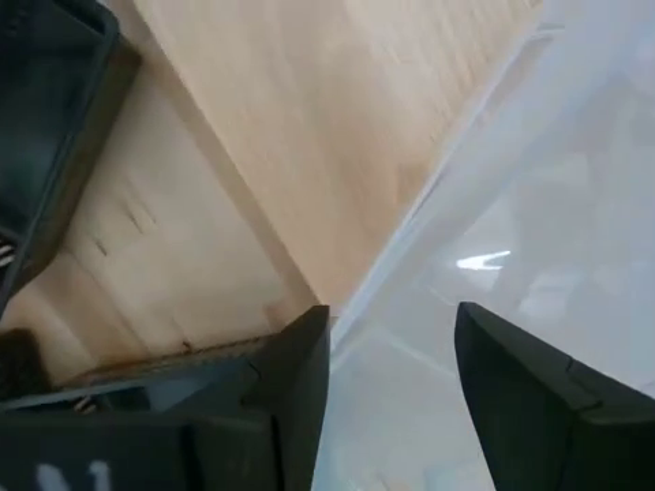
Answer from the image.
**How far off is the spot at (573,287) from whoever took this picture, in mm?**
191 mm.

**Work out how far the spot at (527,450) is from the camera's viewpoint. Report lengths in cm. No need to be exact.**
Somewhere near 7 cm.

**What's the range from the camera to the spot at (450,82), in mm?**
Depth: 172 mm.

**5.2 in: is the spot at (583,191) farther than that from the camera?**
yes

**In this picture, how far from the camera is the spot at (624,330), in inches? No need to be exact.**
The camera is 8 in from the spot at (624,330).

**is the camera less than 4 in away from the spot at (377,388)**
no

